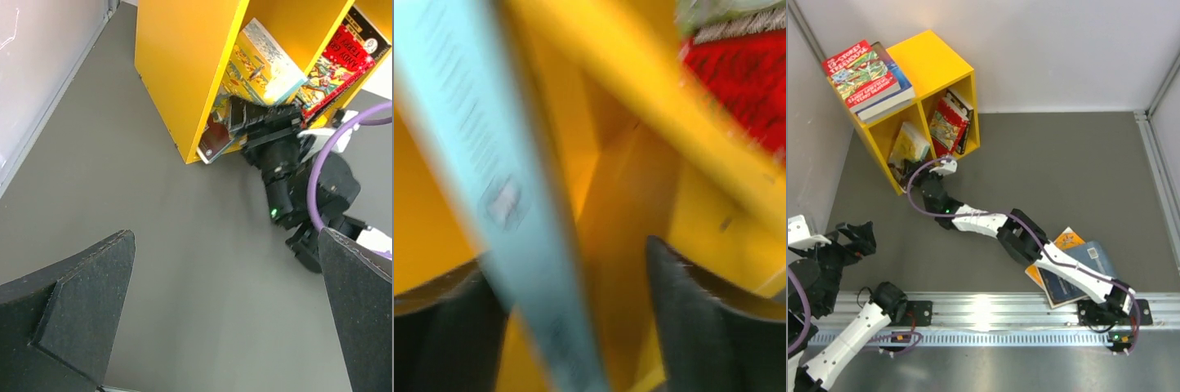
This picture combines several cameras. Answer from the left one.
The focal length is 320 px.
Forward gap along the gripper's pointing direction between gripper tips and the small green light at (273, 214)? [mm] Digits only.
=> 169
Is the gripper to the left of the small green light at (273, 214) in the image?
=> Yep
